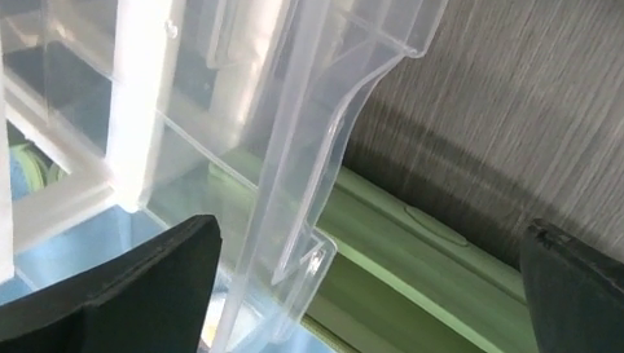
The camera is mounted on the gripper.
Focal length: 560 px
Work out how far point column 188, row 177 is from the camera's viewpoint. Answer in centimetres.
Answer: Roughly 27.3 centimetres from the viewpoint.
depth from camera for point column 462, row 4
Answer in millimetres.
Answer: The depth is 275 millimetres.
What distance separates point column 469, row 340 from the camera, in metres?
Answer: Somewhere near 0.249 metres.
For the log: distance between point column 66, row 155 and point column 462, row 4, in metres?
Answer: 0.208 metres or so.
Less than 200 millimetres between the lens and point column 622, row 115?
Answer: No.
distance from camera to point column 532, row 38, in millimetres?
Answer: I'd estimate 260 millimetres.
